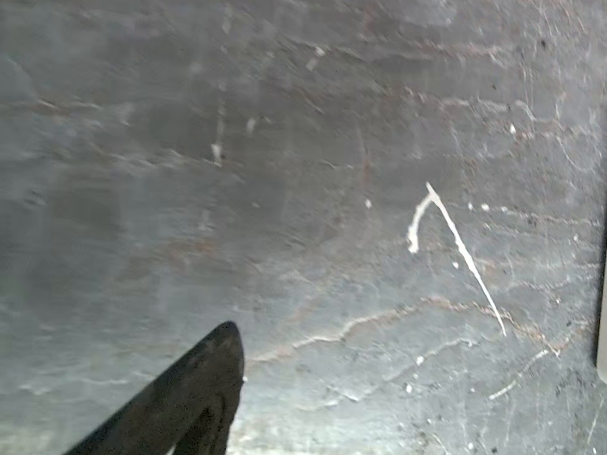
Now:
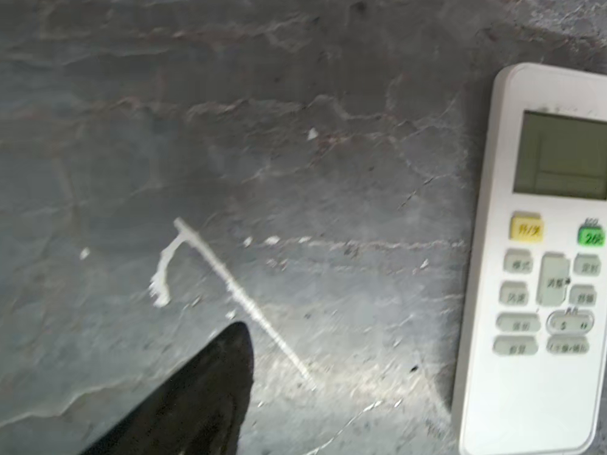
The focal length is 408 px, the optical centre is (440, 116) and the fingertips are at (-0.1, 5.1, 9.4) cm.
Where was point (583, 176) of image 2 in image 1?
out of view
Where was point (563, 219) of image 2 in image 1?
out of view
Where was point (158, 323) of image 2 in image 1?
[410, 267]
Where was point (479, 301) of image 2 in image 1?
out of view
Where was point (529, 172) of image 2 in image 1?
out of view
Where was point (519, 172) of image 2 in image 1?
out of view
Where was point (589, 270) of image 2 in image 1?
out of view
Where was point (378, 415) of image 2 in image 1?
[545, 363]
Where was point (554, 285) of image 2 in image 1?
out of view
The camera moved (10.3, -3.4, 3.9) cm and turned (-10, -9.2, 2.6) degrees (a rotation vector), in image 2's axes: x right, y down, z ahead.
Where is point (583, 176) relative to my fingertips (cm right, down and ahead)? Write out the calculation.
Match in image 1: out of view, so can't triangulate
Estimated depth ≈ 14.8 cm
Right of the camera ≈ 5.2 cm
Down from the camera ≈ 2.0 cm
From the fingertips = (right, down, depth) - fingertips = (5.2, 2.0, 14.8) - (-0.1, 5.1, 9.4) = (5.3, -3.1, 5.4) cm
Between the fingers? no
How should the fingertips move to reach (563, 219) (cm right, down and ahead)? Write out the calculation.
Match in image 1: out of view, so can't triangulate
Estimated depth ≈ 14.6 cm
Right of the camera ≈ 4.4 cm
Down from the camera ≈ 3.4 cm
From the fingertips = (right, down, depth) - fingertips = (4.4, 3.4, 14.6) - (-0.1, 5.1, 9.4) = (4.5, -1.7, 5.2) cm
Between the fingers? no
